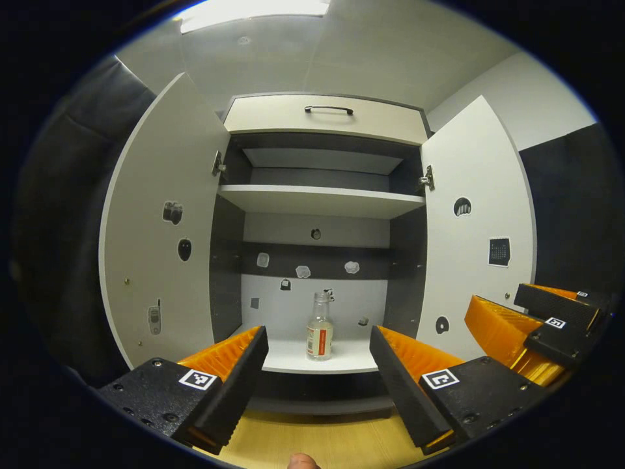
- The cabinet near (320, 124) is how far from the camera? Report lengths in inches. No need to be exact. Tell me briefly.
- From the lens, the cabinet near (320, 124) is about 16 in away.
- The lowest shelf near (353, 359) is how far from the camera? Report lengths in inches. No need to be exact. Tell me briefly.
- From the lens, the lowest shelf near (353, 359) is about 16 in away.
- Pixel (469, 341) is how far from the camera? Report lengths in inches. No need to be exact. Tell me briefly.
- From the lens, pixel (469, 341) is about 8 in away.
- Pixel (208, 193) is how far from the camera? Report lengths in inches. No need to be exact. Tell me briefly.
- From the lens, pixel (208, 193) is about 15 in away.
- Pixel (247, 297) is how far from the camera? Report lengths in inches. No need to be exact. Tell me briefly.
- From the lens, pixel (247, 297) is about 23 in away.
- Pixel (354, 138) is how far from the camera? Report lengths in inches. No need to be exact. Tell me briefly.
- From the lens, pixel (354, 138) is about 17 in away.
